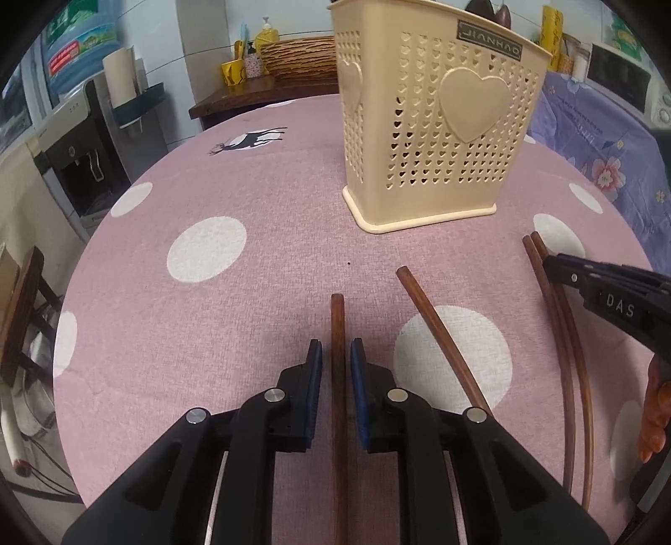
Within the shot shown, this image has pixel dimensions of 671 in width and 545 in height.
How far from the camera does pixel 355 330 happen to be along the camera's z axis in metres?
0.136

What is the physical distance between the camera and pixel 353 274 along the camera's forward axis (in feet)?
0.518

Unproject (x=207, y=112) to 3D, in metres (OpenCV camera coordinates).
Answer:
(-0.372, -0.487, 0.555)

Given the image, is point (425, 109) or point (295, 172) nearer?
point (425, 109)

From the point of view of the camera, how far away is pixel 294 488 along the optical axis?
88mm

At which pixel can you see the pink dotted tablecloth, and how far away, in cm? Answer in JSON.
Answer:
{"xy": [235, 319], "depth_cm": 14.2}

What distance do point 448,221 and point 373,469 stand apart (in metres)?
0.177

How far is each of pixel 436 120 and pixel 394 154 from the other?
3.3cm

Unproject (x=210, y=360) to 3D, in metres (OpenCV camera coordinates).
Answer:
(-0.070, 0.044, 0.127)

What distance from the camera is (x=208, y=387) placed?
0.385 ft

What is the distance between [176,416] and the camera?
0.106 m

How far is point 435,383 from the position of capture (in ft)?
0.381

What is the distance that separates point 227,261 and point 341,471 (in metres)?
0.148

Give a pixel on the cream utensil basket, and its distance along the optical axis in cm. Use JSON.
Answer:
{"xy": [436, 125], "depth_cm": 11.9}

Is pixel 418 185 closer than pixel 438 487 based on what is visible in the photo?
No

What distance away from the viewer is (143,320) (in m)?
0.141

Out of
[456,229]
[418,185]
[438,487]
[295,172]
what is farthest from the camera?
[295,172]

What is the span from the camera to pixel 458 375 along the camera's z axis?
0.378ft

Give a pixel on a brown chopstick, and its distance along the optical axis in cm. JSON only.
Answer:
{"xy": [338, 336], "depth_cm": 13.4}

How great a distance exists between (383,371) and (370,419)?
2.6 cm
